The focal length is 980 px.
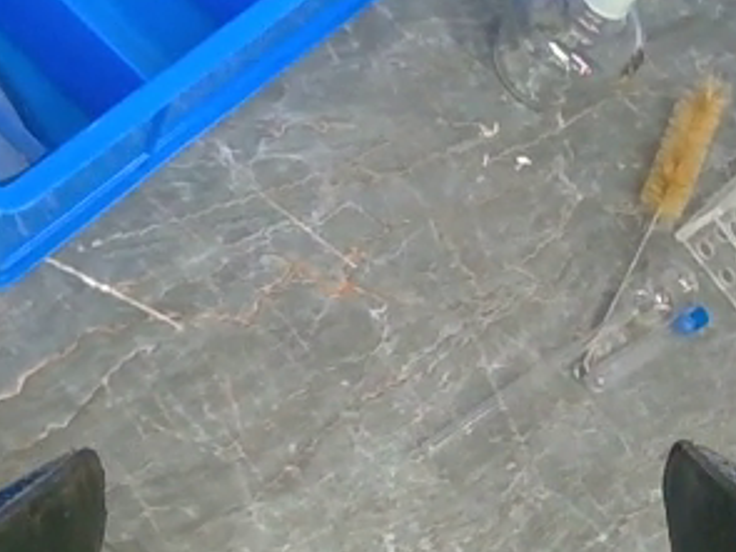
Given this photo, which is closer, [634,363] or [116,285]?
[116,285]

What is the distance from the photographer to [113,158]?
0.391 metres

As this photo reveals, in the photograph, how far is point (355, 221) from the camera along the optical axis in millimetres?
470

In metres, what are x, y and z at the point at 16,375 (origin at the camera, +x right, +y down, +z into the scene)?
(-0.138, 0.039, 0.384)

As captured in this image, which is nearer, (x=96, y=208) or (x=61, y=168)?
(x=61, y=168)

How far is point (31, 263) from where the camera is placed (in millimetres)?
397

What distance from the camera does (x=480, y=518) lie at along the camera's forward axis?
434 millimetres

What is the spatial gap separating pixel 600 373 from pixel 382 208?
0.136 m

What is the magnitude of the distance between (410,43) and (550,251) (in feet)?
0.432

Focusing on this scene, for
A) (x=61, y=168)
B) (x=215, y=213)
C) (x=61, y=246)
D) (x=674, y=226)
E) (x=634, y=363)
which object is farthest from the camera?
(x=674, y=226)

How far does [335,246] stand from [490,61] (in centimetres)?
15.5

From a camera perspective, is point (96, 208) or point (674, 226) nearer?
point (96, 208)

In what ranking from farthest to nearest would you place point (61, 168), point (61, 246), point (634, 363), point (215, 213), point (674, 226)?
point (674, 226)
point (634, 363)
point (215, 213)
point (61, 246)
point (61, 168)

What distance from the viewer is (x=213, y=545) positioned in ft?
1.267

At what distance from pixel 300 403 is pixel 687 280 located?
238 millimetres

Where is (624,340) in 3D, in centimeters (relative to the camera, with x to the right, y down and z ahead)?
(13.3, 3.4, 50.1)

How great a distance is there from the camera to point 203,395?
40.9 centimetres

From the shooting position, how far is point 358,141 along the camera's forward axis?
488 mm

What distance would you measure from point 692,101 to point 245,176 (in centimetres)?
26.6

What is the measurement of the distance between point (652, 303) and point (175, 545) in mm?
280

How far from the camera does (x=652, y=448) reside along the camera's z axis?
0.485 metres

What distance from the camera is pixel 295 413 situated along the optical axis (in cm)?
42.1

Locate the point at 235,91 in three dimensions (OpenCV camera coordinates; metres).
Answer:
(-0.060, -0.083, 0.452)
